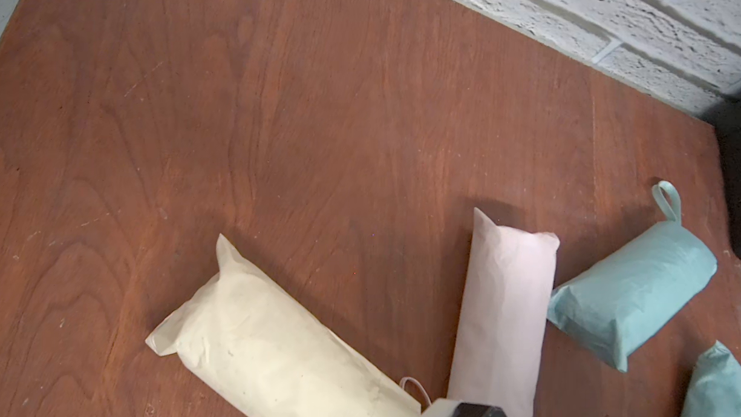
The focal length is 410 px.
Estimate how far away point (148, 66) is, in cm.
30.1
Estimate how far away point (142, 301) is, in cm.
26.2
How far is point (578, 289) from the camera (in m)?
0.33
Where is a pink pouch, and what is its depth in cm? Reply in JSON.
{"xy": [512, 258], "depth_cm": 30.6}
